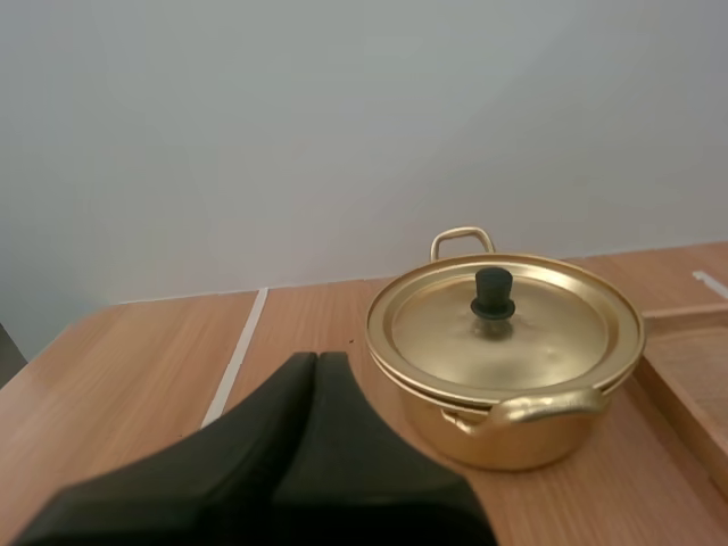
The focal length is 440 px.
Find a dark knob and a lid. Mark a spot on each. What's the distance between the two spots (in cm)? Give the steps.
Dark knob: at (491, 304), depth ≈ 27.7 cm
Lid: at (484, 329), depth ≈ 27.0 cm
Offset in the image plane ≈ 1.6 cm
Depth offset = 27.7 − 27.0 = 0.7 cm
Distance = √(offset in the image plane² + depth offset²) = √(1.6² + 0.7²) = 1.7 cm
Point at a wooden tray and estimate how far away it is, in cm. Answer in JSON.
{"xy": [680, 372], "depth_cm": 30.7}
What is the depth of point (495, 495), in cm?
25.2
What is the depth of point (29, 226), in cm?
47.3
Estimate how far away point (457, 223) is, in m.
0.475
